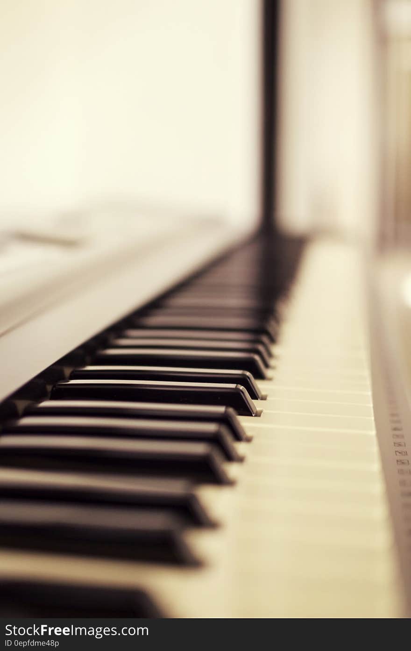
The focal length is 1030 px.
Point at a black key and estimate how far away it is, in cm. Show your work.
Pixel: (129, 429)
Edges: (8, 423), (232, 439)
Size in pixels = sqrt((232 - 8)^2 + (439 - 423)^2) = 225 px
Physical size: about 9.0 cm
Depth = focal length * physical size / size in pixels = 1030 * 9.0 / 225 = 41.2 cm
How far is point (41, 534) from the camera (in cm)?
33.7
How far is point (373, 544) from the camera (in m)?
0.346
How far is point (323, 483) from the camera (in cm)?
38.9
